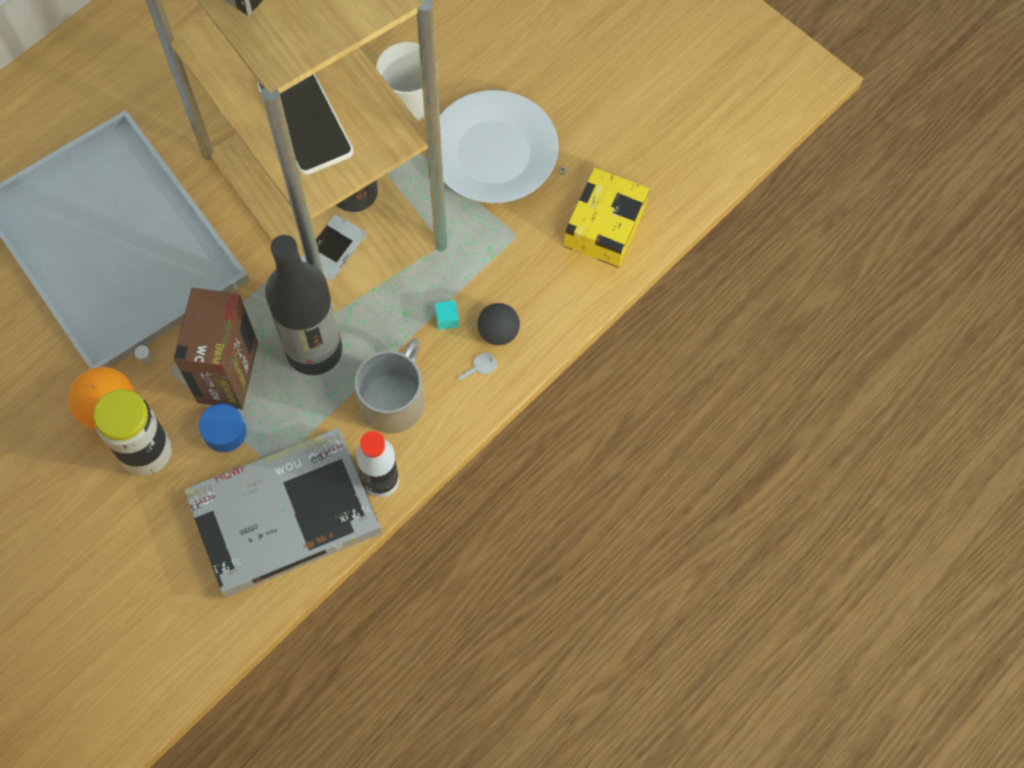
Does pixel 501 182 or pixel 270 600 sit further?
pixel 501 182

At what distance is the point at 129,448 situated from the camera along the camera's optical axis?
1.734m

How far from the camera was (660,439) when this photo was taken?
9.223 ft

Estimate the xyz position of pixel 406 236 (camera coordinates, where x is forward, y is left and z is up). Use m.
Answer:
(1.958, 0.144, 0.202)

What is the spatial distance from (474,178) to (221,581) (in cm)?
65.6

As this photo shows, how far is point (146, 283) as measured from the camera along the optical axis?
193.4cm

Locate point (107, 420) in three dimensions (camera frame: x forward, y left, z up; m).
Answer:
(1.710, 0.483, -0.044)

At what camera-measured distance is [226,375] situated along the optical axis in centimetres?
175.9

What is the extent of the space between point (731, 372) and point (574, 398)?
12.61 inches

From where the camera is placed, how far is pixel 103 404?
171.7cm

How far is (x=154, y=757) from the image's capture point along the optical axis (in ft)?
5.632

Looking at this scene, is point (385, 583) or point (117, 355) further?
point (385, 583)

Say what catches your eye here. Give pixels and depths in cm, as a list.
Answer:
- box [216, 347]: 173.7 cm

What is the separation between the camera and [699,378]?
9.381 ft

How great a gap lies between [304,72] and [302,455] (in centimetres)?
56.6

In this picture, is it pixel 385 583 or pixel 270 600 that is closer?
pixel 270 600

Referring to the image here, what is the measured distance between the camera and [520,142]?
6.629ft

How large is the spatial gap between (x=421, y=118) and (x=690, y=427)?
1.033 metres
